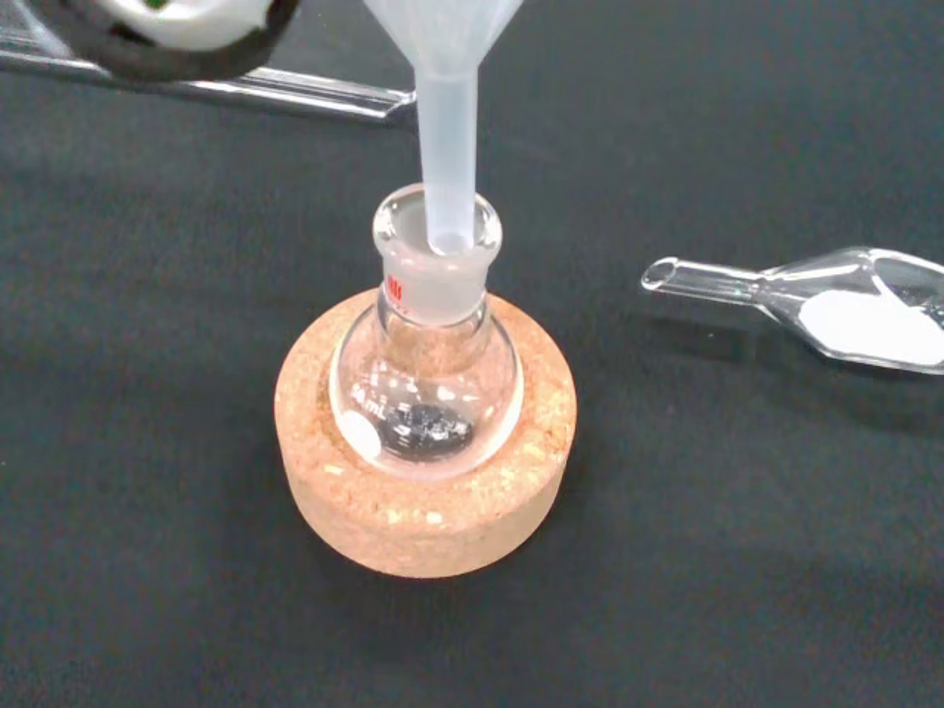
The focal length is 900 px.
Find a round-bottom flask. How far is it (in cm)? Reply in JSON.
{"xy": [428, 382], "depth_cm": 21.1}
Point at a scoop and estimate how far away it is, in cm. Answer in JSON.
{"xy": [866, 306], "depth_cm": 28.5}
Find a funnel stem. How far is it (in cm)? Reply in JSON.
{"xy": [453, 232], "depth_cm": 18.0}
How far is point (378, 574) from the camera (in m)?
0.236
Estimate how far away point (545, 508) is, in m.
0.239
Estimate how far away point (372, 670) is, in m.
0.221
